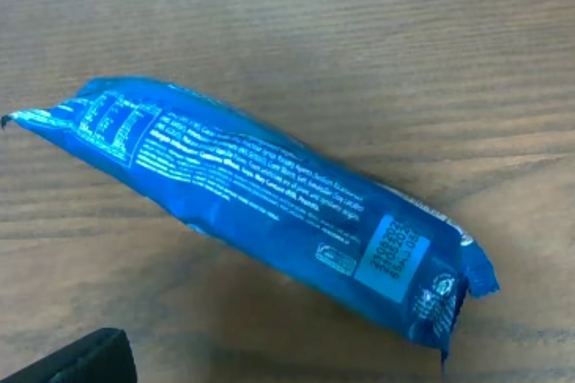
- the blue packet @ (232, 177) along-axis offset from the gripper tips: 9 centimetres
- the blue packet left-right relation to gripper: left
